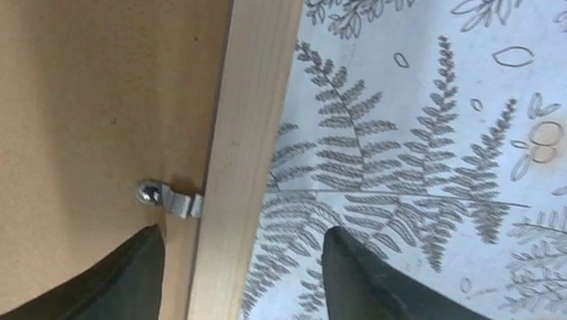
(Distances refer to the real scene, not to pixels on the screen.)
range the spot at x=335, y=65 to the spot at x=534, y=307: 115 millimetres
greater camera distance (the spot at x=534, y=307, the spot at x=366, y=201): The spot at x=534, y=307
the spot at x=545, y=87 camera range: 148 millimetres
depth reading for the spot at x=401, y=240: 170 millimetres
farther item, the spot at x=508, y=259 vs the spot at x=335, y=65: The spot at x=508, y=259
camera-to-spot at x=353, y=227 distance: 167 millimetres
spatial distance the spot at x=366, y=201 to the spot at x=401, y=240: 20 millimetres
